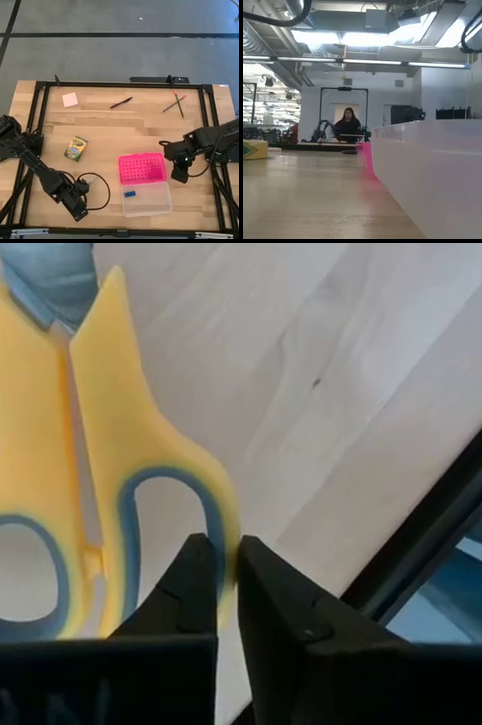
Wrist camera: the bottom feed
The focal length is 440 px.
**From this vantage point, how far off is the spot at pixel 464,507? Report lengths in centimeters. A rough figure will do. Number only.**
19

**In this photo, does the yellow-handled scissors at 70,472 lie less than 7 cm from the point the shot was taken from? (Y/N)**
N

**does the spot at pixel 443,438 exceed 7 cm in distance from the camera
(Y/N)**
Y

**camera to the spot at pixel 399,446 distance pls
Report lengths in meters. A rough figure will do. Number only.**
0.17

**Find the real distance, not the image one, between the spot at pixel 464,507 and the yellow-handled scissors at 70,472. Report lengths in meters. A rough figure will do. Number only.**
0.16

